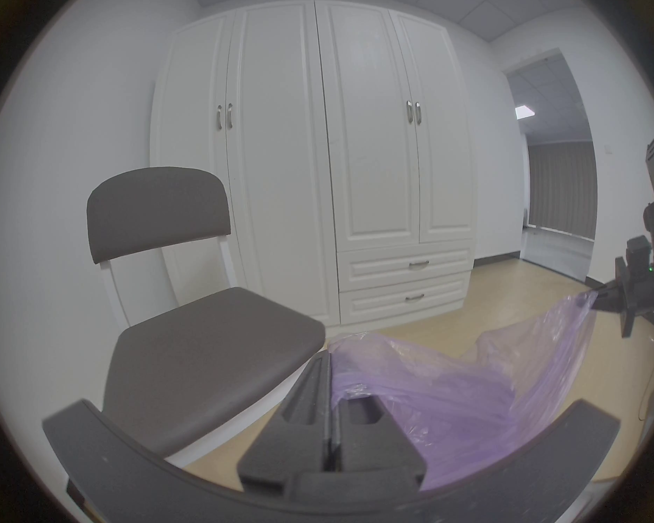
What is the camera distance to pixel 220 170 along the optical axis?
0.606 metres

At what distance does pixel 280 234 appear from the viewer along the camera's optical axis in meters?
0.709

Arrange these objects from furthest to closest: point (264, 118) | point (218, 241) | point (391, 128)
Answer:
point (391, 128) → point (264, 118) → point (218, 241)

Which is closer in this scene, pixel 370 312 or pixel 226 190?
pixel 226 190

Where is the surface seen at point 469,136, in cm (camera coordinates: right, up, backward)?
(73.9, 65.3, -66.0)

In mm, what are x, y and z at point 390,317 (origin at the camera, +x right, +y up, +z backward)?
(334, -295, -903)

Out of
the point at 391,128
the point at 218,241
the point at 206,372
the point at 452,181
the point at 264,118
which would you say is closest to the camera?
the point at 206,372

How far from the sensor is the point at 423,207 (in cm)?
74.7

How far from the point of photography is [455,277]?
0.873 metres

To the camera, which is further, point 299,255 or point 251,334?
point 299,255

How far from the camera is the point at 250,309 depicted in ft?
1.218

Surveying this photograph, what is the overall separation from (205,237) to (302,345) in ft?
1.355

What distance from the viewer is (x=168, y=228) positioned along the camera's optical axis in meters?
0.359

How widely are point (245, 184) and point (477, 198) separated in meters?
1.127

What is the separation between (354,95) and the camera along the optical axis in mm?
574

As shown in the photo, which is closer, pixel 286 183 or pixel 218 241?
pixel 218 241

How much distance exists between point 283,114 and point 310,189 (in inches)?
12.86

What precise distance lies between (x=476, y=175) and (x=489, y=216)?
1.103 m

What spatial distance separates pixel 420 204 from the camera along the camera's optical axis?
74.1 cm

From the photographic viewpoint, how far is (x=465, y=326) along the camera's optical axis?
31.58 inches

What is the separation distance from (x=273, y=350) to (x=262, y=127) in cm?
74.8

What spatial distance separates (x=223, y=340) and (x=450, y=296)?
109.2 cm

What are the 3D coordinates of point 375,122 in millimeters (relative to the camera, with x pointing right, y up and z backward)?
(197, 572, -618)
